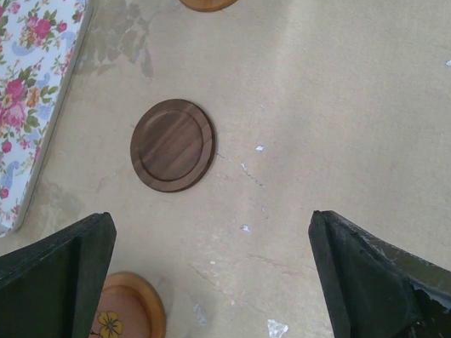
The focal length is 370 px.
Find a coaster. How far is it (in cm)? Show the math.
Position in the image: (173, 136)
Opposite edges: (172, 100), (172, 191)
Span in the image = 191 - 100 = 91 px
Physical span ≈ 8.9 cm
Depth = focal length * physical span / span in the image = 370 * 8.9 / 91 = 36.2 cm
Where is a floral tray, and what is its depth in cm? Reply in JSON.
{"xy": [23, 15], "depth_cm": 44.9}
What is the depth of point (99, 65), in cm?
40.0
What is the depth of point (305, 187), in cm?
30.7
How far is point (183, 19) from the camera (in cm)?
37.2
